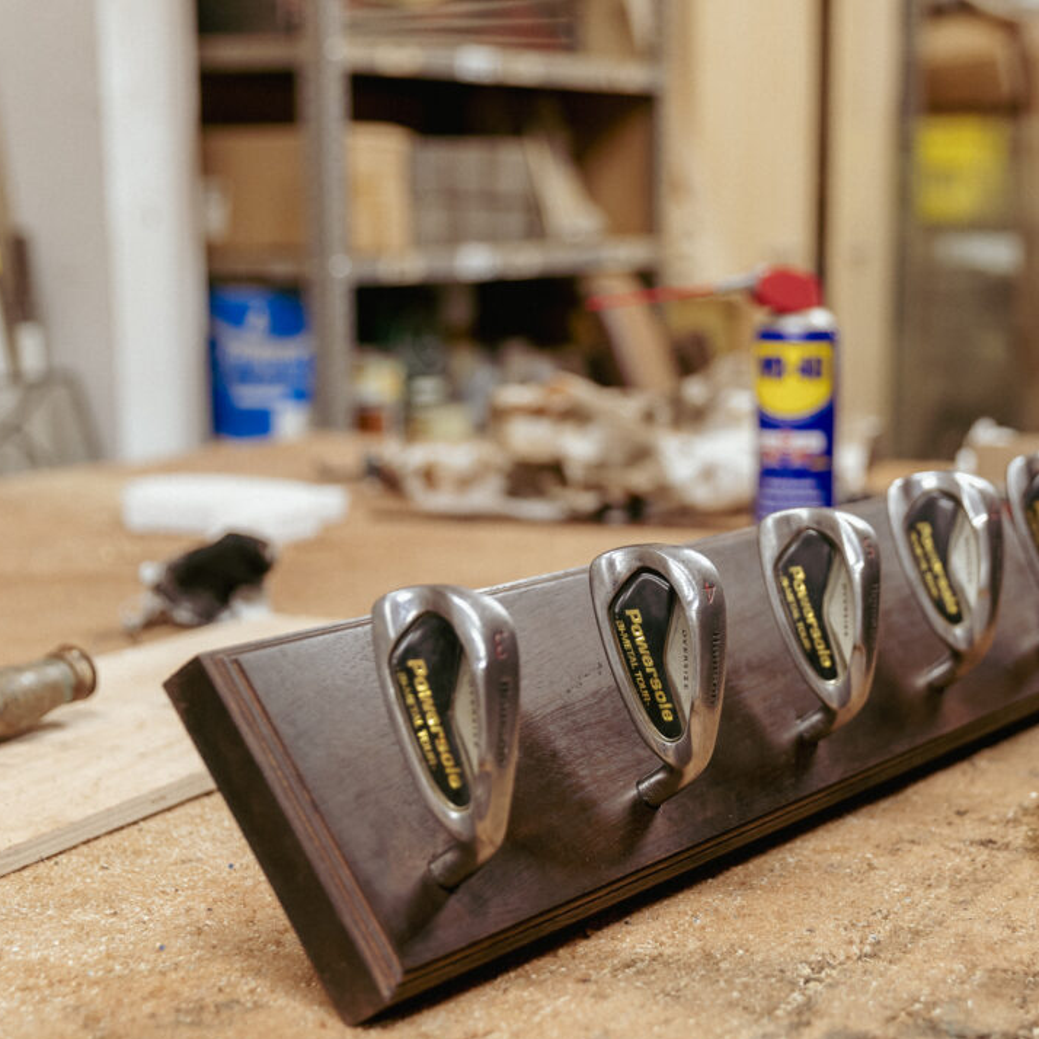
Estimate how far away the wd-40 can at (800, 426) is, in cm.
136.2
